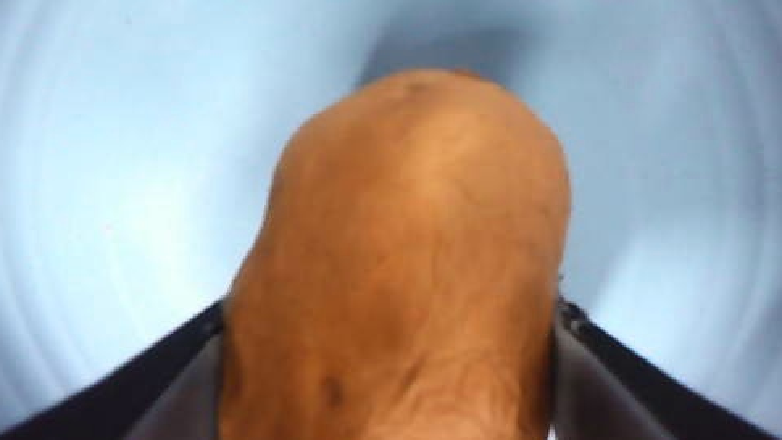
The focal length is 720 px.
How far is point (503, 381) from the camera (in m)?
0.102
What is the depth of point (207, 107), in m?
0.150
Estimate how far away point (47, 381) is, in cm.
16.6
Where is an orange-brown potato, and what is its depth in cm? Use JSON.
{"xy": [394, 295], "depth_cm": 9.9}
